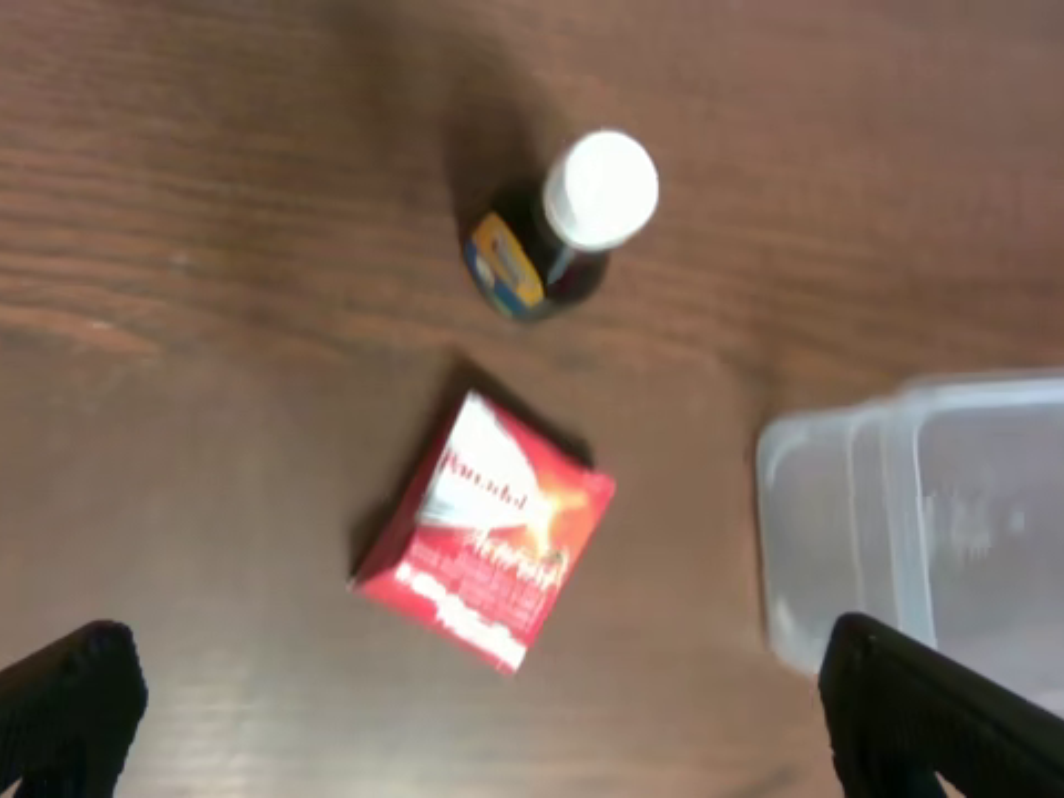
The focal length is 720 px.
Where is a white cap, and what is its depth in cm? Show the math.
Position in the image: (559, 222)
Edge pixels: (554, 231), (645, 153)
Apparent size = √((645 - 554)² + (231 - 153)²) = 120 px
Actual size ≈ 3.4 cm
Depth = focal length · actual size / apparent size = 720 · 3.4 / 120 = 20.4 cm
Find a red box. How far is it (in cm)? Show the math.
Position in the image: (486, 533)
Edge pixels: (431, 628), (545, 435)
Apparent size = √((545 - 431)² + (628 - 435)²) = 224 px
Actual size ≈ 8.5 cm
Depth = focal length · actual size / apparent size = 720 · 8.5 / 224 = 27.3 cm
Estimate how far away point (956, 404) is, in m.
0.244
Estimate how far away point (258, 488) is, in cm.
28.7
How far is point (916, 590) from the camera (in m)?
0.240
